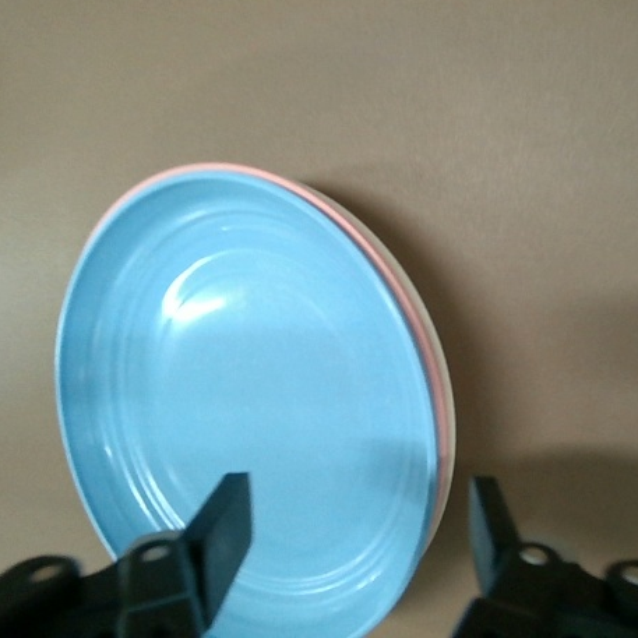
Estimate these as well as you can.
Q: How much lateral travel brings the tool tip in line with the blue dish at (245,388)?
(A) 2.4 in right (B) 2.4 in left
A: (B)
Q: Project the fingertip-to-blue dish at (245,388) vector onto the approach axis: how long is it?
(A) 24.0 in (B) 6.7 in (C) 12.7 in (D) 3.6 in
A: (D)
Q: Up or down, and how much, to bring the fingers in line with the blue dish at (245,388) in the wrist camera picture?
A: 0.4 in up
